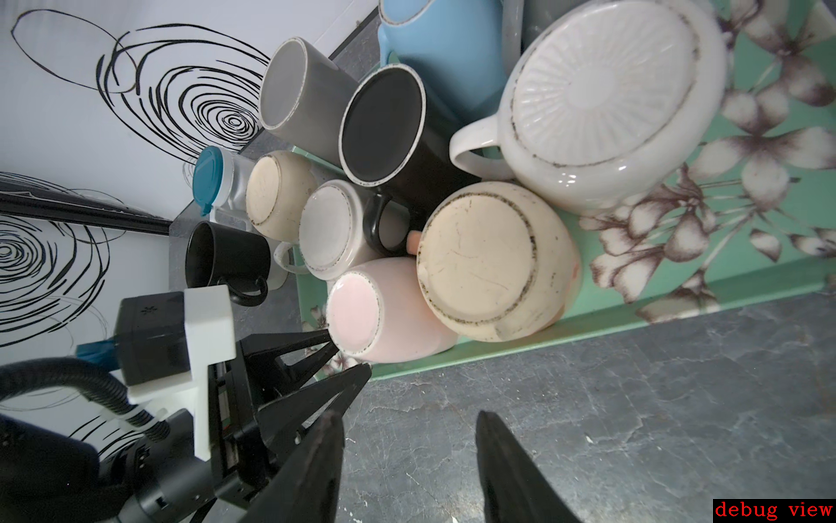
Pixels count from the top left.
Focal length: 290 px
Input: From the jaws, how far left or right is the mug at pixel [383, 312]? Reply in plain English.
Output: Just about 1.3 centimetres left.
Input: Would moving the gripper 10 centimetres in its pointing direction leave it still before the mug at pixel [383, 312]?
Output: no
